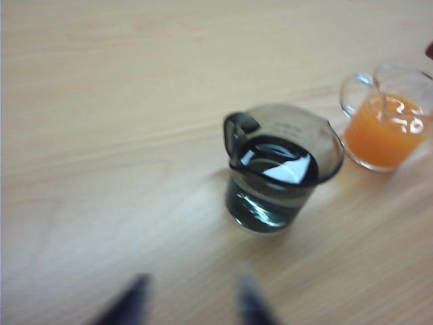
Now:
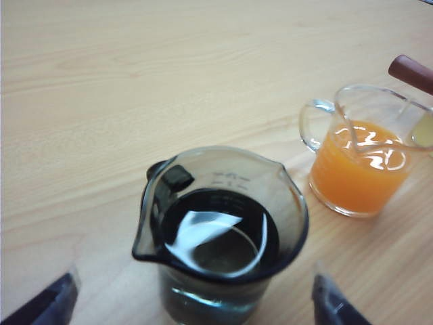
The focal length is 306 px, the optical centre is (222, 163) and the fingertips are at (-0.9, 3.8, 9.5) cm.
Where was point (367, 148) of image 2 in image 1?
[394, 116]
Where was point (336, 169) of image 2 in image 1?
[366, 131]
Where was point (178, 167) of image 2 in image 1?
[251, 117]
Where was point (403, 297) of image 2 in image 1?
[403, 228]
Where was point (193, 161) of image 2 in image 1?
[262, 113]
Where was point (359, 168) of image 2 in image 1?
[385, 131]
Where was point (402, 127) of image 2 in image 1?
[425, 102]
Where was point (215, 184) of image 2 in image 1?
[274, 132]
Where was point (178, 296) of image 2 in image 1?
[240, 200]
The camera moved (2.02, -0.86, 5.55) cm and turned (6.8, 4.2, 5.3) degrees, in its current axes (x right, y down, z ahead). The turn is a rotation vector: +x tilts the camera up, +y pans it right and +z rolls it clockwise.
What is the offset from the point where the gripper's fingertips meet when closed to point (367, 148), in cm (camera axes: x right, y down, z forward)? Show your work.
Match in image 1: (394, 116)
Lens distortion: small
Without the rotation = (394, 116) rotated by (-6.8, -4.2, -5.3) degrees = (360, 140)
Shift in y = 140 - 148 = -8 px, too small to triangulate
Depth by eye ≈ 16.2 cm
Right of the camera = (x - centre x) × depth / focal length = (367 - 222) × 16.2 / 306 = 7.7 cm
Down from the camera = (y - centre y) × depth / focal length = (148 - 163) × 16.2 / 306 = -0.8 cm
From the fingertips = (right, down, depth) - fingertips = (7.7, -0.8, 16.2) - (-0.9, 3.8, 9.5) = (8.6, -4.6, 6.7) cm
Between the fingers? no
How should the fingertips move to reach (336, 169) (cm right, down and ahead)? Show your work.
Match in image 1: (366, 131)
Lens distortion: small
Without the rotation = (366, 131) rotated by (-6.8, -4.2, -5.3) degrees = (337, 156)
Shift in y = 156 - 169 = -13 px
Pixels from centre = 156 - 163 = -7 px
Depth = (focal length × move down - pixels from centre × move ahead) / shift = (306 × (-0.86) - (-7) × 5.55) / (-13) = (-263.16 - (-38.85)) / (-13) = -224.31 / (-13) = 17.3 cm
Right of the camera = (x - centre x) × depth / focal length = (336 - 222) × 17.3 / 306 = 6.4 cm
Down from the camera = (y - centre y) × depth / focal length = (169 - 163) × 17.3 / 306 = 0.3 cm
From the fingertips = (right, down, depth) - fingertips = (6.4, 0.3, 17.3) - (-0.9, 3.8, 9.5) = (7.3, -3.5, 7.8) cm
Between the fingers? no
